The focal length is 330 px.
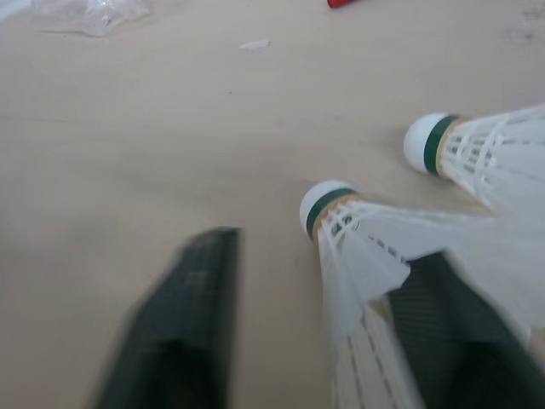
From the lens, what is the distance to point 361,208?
117mm

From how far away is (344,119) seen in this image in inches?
7.33

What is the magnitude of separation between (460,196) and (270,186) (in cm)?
8.3

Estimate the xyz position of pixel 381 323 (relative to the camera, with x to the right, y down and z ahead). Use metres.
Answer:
(0.023, 0.025, 0.070)

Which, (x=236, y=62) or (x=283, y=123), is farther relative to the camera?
(x=236, y=62)

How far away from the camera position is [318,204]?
0.124m

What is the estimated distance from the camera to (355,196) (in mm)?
124

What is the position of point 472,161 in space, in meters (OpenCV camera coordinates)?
(0.075, -0.017, 0.124)

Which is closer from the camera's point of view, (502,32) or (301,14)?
(502,32)

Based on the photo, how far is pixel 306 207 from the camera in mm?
127

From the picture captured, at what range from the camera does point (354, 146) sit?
169 millimetres

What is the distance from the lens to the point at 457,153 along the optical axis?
12.9 centimetres

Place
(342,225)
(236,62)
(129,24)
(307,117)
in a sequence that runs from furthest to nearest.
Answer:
(129,24), (236,62), (307,117), (342,225)

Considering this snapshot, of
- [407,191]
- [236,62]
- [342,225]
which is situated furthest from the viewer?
[236,62]

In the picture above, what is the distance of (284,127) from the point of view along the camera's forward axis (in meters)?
0.194

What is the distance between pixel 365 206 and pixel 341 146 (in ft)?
0.205

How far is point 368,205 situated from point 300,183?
0.048 metres

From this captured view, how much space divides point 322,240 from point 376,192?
4.8 cm

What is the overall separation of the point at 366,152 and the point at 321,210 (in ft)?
0.193

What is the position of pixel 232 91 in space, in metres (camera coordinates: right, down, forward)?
(-0.029, -0.081, 0.236)

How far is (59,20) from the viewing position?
443 millimetres

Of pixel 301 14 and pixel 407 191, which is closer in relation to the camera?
pixel 407 191

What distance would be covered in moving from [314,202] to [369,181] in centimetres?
4.0
